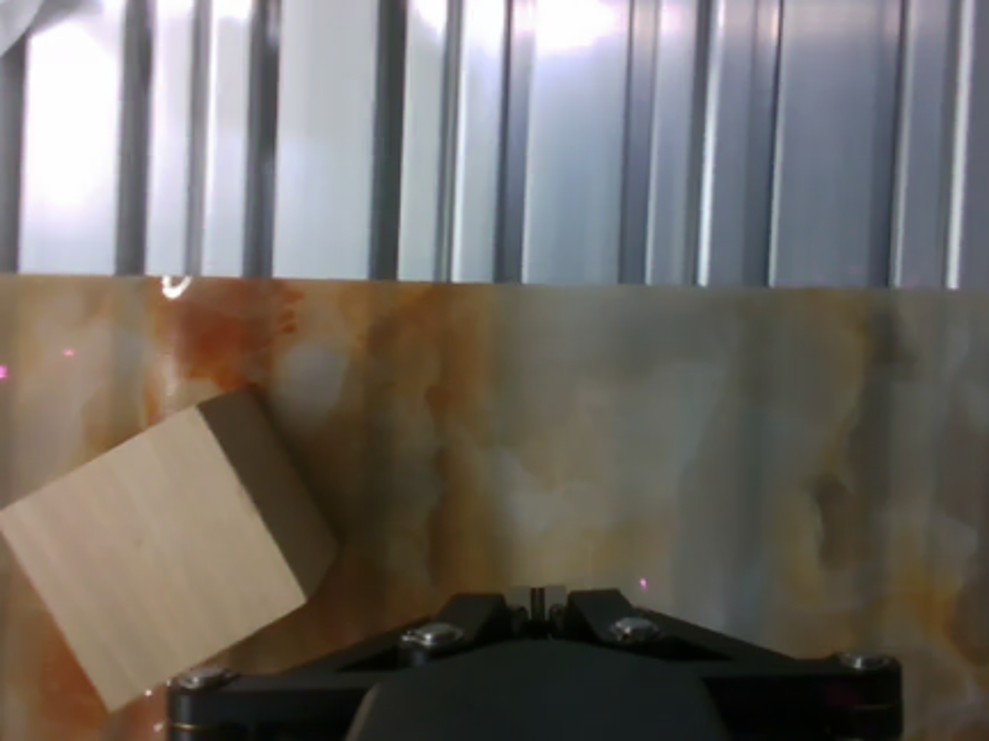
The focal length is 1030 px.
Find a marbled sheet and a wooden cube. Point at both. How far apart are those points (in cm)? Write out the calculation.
Marbled sheet: at (946, 479), depth ≈ 33.2 cm
Wooden cube: at (172, 545), depth ≈ 27.0 cm
Difference across the image ≈ 22.5 cm
Depth difference = 33.2 - 27.0 = 6.2 cm
Straight-line distance = sqrt(difference across the image^2 + depth difference^2) = sqrt(22.5^2 + 6.2^2) = 23.3 cm
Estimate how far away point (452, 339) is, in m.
0.330
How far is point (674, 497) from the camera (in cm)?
33.0
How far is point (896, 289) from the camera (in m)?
0.331
